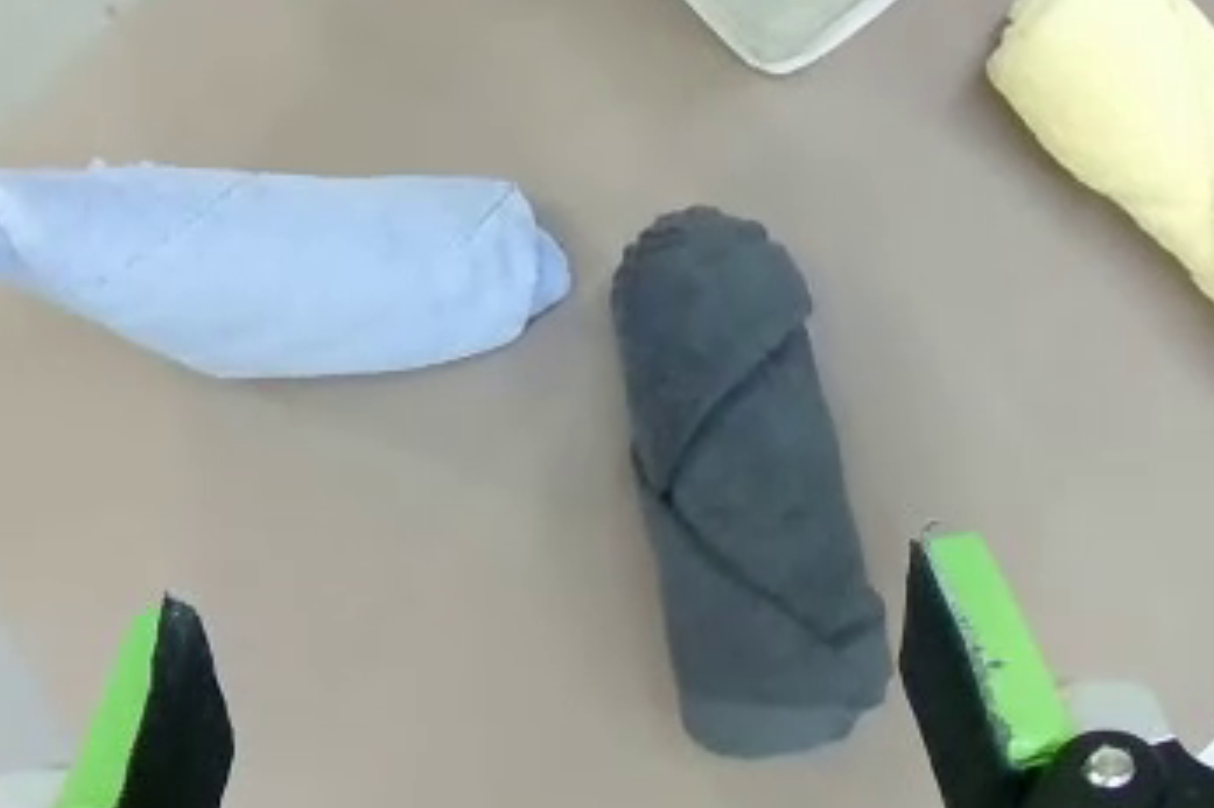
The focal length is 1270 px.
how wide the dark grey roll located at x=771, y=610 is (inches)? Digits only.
3.0

